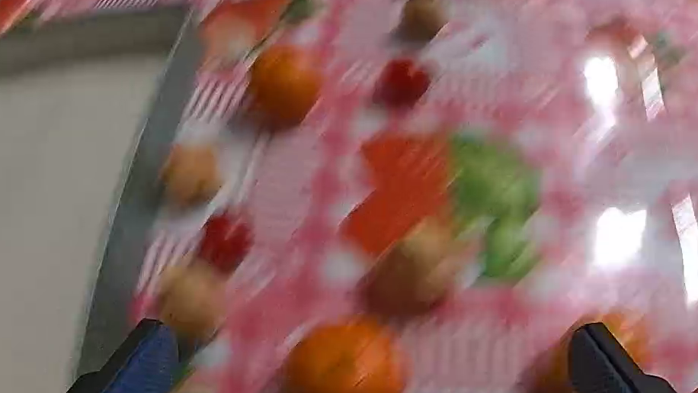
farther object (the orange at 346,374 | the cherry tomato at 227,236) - The cherry tomato.
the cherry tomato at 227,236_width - 0.020 m.
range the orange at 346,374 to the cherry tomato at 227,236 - 0.074 m.
